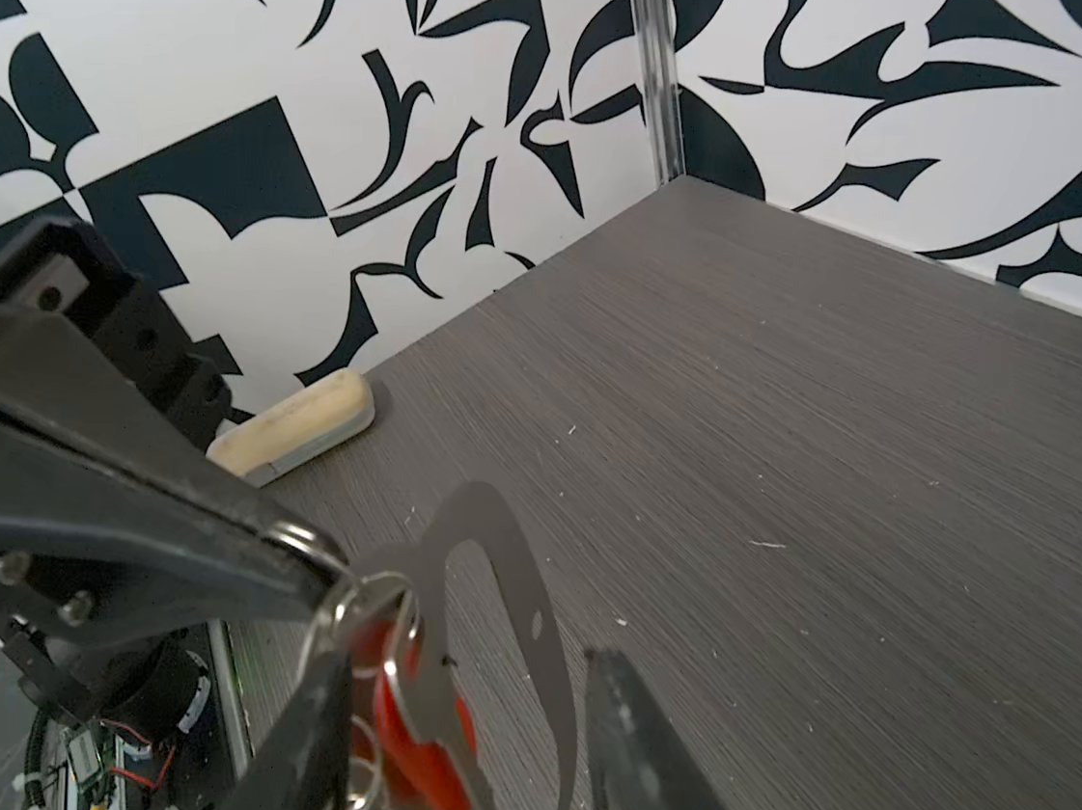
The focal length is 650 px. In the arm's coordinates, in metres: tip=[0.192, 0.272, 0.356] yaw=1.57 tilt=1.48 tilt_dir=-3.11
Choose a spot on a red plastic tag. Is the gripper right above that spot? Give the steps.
Red plastic tag: pixel (425, 773)
Spot straight below the gripper: below the picture
Error right in the picture ~ -0.014 m
Error up in the picture ~ -0.001 m
Picture right, in the arm's axes = (cos(yaw), sin(yaw)) = (cos(1.57), sin(1.57)) = (0.001, 1.000)
Picture up, in the arm's axes = (-sin(yaw), cos(yaw)) = (-1.000, 0.001)
Move = error right * picture right + error up * picture up = -0.014 * (0.001, 1.000) + (-0.001) * (-1.000, 0.001) = (0.001, -0.014) m
Target = tip + move = (0.192, 0.272) + (0.001, -0.014) = (0.193, 0.258) m
Length of the move = sqrt(0.001**2 + (-0.014)**2) = 0.014 m
Lined up (within 0.02 m)? 0.014 < 0.02, so yes
